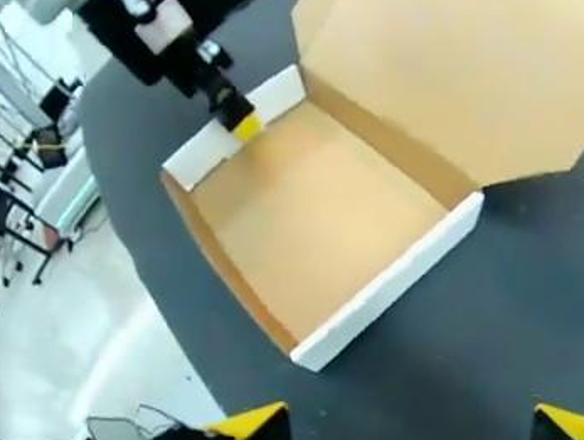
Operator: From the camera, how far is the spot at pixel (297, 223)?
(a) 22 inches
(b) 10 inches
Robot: (b)
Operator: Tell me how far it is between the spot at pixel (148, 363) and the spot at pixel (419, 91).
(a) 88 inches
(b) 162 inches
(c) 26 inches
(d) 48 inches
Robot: (d)
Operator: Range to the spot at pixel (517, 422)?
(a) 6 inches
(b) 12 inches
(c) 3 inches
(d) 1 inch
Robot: (a)
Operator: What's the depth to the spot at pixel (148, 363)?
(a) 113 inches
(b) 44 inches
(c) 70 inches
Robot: (b)
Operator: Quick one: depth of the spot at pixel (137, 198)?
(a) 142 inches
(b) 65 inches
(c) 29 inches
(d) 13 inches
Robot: (d)
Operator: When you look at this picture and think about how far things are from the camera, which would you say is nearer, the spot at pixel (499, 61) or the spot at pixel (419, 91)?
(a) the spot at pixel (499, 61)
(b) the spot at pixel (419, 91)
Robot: (a)
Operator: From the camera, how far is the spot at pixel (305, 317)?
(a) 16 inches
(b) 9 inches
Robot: (b)
